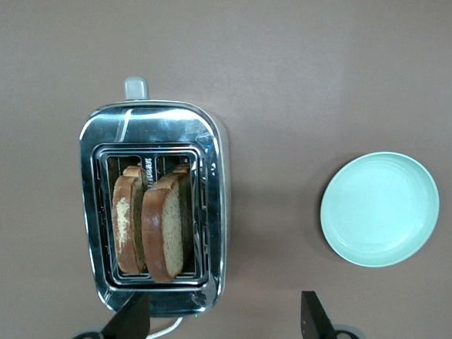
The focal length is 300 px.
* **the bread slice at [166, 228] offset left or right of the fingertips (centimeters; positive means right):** -6.5
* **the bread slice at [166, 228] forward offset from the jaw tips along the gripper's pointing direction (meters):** 0.127
